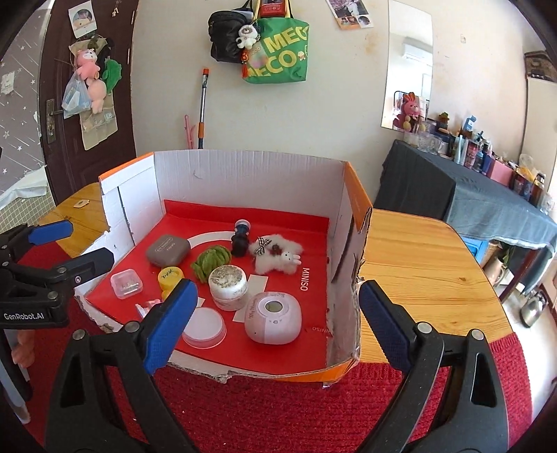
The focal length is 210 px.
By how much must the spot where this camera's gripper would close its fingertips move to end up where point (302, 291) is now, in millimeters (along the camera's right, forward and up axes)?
(25, 81, -33)

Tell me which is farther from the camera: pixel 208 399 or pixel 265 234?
pixel 265 234

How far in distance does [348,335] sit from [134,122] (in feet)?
6.037

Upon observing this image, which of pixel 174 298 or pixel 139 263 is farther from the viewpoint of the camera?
pixel 139 263

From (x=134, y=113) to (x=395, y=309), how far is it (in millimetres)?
1850

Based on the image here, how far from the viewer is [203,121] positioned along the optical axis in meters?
1.136

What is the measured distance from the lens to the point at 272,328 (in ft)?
0.469

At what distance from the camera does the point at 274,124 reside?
3.782 ft

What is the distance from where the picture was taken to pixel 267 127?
1172 millimetres

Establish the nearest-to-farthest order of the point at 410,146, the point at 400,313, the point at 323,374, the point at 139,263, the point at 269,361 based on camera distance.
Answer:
1. the point at 400,313
2. the point at 323,374
3. the point at 269,361
4. the point at 139,263
5. the point at 410,146

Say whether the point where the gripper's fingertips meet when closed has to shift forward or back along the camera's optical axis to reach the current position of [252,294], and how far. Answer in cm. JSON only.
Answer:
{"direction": "forward", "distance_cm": 7.7}

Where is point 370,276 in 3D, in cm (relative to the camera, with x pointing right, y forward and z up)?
(11.5, 23.9, -6.6)

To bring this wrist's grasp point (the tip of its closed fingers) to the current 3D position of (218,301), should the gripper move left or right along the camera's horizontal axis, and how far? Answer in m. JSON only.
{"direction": "left", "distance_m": 0.053}

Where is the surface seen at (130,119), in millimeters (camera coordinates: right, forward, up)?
(-1133, 1234, 795)

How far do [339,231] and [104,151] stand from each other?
1605mm

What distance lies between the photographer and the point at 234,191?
289mm

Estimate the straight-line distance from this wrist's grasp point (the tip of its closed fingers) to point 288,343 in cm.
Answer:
6.7

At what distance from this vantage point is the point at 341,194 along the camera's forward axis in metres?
0.259

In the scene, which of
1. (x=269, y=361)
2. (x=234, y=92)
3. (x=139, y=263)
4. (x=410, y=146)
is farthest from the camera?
(x=234, y=92)

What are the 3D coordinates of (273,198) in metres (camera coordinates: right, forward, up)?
(-0.004, 0.284, 0.031)

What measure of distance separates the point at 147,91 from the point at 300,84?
3.576 feet

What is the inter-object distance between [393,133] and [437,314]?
45.80 inches

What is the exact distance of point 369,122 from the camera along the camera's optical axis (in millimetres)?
1041

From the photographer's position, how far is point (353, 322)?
127 millimetres

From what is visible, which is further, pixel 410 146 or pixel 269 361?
pixel 410 146

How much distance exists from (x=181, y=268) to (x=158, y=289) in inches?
1.59

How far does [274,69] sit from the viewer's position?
0.856 meters
